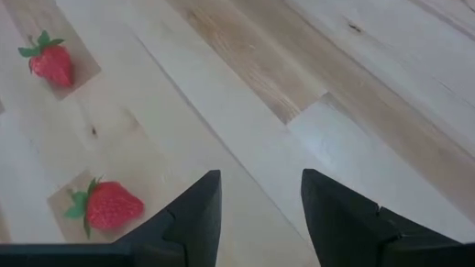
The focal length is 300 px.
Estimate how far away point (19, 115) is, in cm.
26.1
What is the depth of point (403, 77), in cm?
22.6
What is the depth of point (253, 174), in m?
0.213
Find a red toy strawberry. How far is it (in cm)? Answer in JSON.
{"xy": [50, 62], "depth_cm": 24.9}
